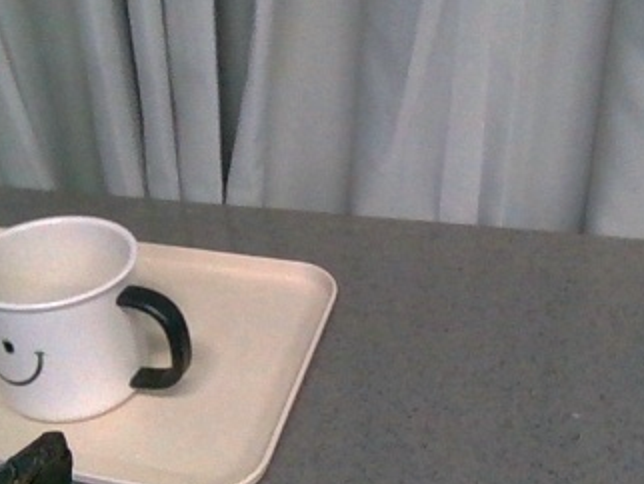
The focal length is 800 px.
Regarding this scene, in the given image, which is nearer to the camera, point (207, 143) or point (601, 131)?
point (601, 131)

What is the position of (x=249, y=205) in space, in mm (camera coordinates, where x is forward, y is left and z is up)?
(688, 62, 31)

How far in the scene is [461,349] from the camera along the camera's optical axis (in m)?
0.502

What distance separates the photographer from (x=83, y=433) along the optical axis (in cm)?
44.1

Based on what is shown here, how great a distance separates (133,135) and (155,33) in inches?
3.87

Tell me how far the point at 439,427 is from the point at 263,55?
31.2cm

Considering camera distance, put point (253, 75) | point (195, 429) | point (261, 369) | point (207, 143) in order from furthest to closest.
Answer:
point (207, 143)
point (253, 75)
point (261, 369)
point (195, 429)

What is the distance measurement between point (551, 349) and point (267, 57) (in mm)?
297

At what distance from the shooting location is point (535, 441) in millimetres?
428

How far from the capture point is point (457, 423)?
0.442 meters

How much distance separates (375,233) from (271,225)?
8.6 centimetres

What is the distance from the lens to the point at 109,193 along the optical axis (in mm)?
715

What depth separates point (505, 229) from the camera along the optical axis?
2.108ft

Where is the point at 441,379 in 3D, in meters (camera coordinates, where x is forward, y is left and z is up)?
(0.476, -0.072, -0.083)

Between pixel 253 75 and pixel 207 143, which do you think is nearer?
pixel 253 75

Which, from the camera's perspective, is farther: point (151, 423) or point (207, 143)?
point (207, 143)

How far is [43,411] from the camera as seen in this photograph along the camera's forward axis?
439 millimetres

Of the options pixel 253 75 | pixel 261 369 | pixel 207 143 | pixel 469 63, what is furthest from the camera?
pixel 207 143

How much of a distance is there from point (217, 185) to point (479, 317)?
0.263 m

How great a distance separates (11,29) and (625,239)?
1.701 ft

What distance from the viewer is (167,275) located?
23.19 inches

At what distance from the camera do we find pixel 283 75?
623mm

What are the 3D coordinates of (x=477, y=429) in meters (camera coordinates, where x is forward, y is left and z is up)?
(0.439, -0.087, -0.105)
